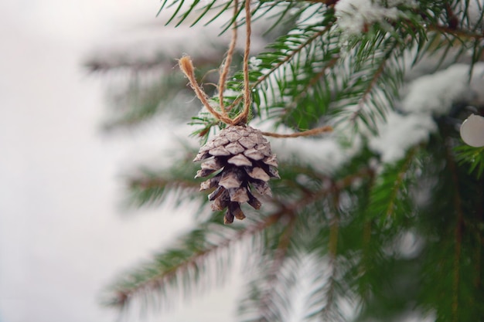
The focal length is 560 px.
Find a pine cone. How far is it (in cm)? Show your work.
Pixel: (236, 169)
Opposite edges: (227, 223), (243, 126)
Size in the image = sqrt((243 - 227)^2 + (223 - 126)^2) = 98 px
Real size: about 4.9 cm
Distance = focal length * real size / size in the image = 560 * 4.9 / 98 = 28.0 cm
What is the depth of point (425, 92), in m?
0.376
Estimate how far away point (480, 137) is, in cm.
29.4
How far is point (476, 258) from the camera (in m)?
0.349
